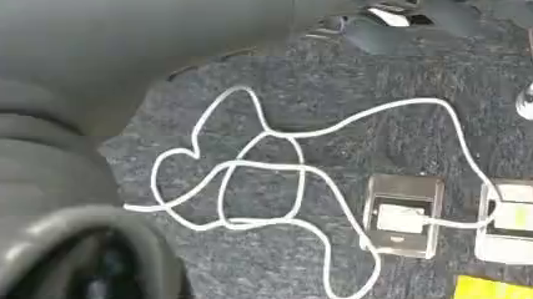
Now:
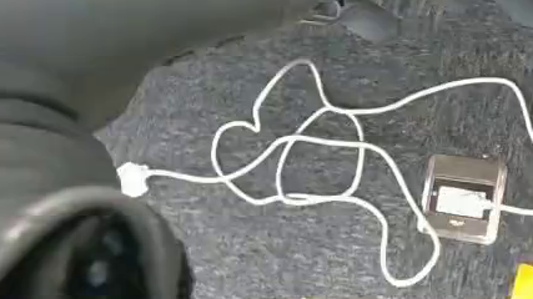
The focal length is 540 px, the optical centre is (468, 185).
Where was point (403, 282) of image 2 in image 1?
out of view
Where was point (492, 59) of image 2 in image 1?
[426, 80]
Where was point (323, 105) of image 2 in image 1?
[263, 129]
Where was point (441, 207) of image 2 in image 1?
[381, 225]
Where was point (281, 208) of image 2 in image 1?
[223, 233]
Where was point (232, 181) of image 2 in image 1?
[174, 208]
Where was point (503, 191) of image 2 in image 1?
[441, 206]
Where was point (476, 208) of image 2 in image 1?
[415, 224]
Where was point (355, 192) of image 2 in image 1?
[297, 214]
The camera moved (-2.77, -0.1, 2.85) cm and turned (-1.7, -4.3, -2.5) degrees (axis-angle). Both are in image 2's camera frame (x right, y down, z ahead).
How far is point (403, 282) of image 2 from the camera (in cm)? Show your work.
Same point in image 1: out of view, so can't triangulate
Estimated depth ≈ 68.6 cm
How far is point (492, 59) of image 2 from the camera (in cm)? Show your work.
Same point in image 1: (426, 80)
Lens distortion: small
Without the rotation = (426, 80) rotated by (1.7, 4.3, 2.5) degrees = (471, 63)
Shift in x = 471 − 492 = -21 px
Pixels from centre = 471 − 468 = 3 px
Depth = (focal length × move right − pixels from centre × move ahead) ÷ shift = (540 × (-2.77) − 3 × 2.85) ÷ (-21) = (-1495.8 − 8.55) ÷ (-21) = -1504.35 ÷ (-21) = 71.6 cm
